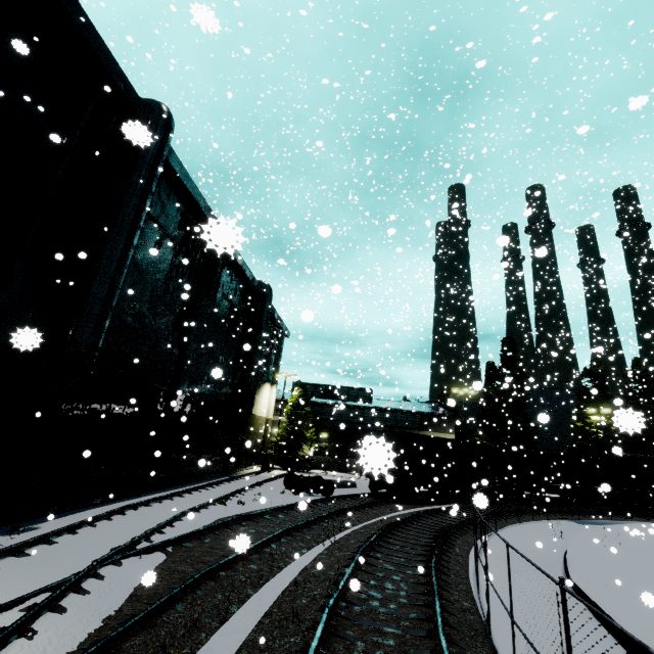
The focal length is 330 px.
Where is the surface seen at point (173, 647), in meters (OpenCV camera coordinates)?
(-2.44, 5.08, 5.18)

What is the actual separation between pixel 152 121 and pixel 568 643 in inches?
725

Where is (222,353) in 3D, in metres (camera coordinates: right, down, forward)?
(-7.94, 1.98, 24.80)

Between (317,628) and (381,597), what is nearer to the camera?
(317,628)

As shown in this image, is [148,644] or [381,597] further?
[381,597]

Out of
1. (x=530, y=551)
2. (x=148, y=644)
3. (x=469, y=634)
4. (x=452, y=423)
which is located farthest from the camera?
(x=452, y=423)

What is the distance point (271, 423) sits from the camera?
37625 millimetres

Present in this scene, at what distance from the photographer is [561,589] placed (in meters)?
3.79

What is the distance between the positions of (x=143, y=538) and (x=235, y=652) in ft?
17.2

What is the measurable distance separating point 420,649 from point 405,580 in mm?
3125

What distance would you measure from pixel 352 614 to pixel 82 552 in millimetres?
6577

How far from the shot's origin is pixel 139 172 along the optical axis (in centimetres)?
1267

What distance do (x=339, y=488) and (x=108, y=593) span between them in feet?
67.9

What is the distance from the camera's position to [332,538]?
12.2m

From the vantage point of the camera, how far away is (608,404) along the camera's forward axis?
145ft

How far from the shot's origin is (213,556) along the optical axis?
888 cm

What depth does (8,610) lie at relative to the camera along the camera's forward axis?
17.6ft

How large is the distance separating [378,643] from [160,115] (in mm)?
18196

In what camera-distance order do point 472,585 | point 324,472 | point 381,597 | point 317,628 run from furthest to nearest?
point 324,472 > point 472,585 > point 381,597 > point 317,628

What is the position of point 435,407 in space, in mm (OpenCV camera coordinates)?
(15226, 11223, 45750)

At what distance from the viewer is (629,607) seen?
27.7ft

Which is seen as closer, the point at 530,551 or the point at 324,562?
the point at 324,562

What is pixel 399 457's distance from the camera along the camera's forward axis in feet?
69.8
